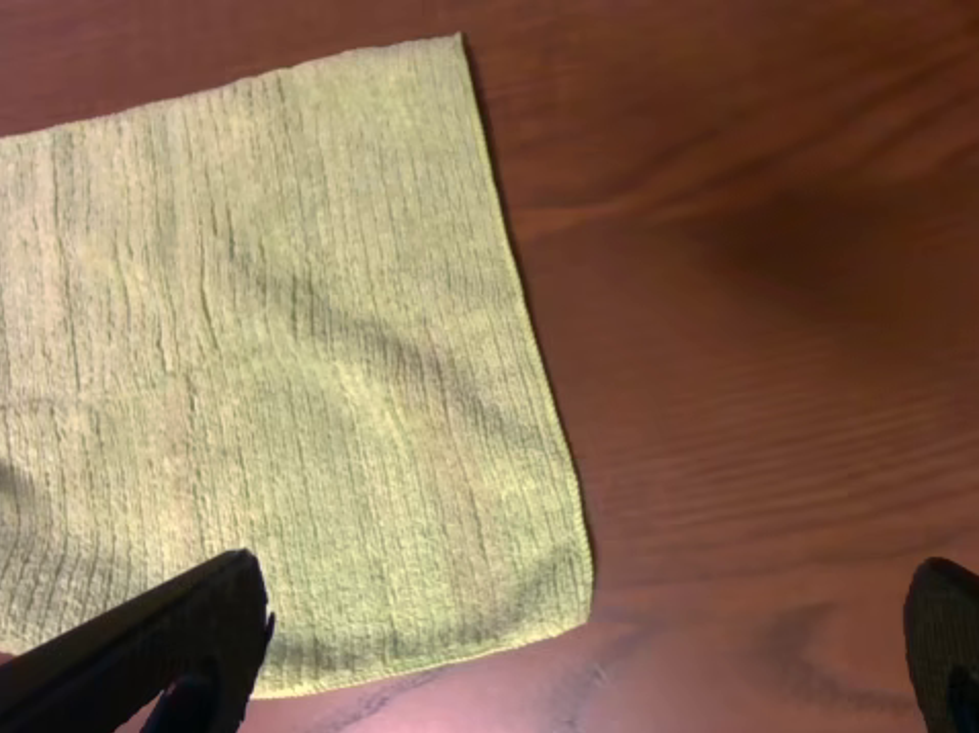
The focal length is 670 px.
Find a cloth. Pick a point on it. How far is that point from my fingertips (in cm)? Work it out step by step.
Where the fingertips would meet: pixel (578, 609), depth ≈ 9.5 cm
Cloth: pixel (238, 351), depth ≈ 31.8 cm
Ahead = object depth - fingertip depth = 31.8 - 9.5 = 22.3 cm
Right of the fingertips ≈ -16.4 cm
Down from the fingertips ≈ -4.2 cm
Total distance = sqrt(ahead^2 + right^2 + down^2) = sqrt(22.3^2 + (-16.4)^2 + (-4.2)^2) = 28.0 cm
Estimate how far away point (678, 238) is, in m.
0.309
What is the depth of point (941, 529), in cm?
27.8
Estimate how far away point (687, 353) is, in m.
0.300
